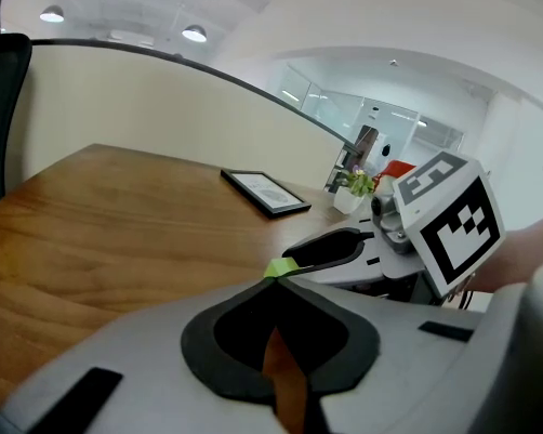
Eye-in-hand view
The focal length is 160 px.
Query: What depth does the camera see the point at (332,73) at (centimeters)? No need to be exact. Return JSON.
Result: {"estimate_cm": 288}
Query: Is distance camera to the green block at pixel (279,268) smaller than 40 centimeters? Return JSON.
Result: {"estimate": true}
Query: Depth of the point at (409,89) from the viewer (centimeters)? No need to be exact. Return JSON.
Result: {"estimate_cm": 192}
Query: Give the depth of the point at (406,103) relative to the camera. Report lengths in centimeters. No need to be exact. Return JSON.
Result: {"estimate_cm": 206}
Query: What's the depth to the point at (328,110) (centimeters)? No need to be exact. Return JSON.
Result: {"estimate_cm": 334}
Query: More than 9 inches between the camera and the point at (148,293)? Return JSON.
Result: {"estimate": false}
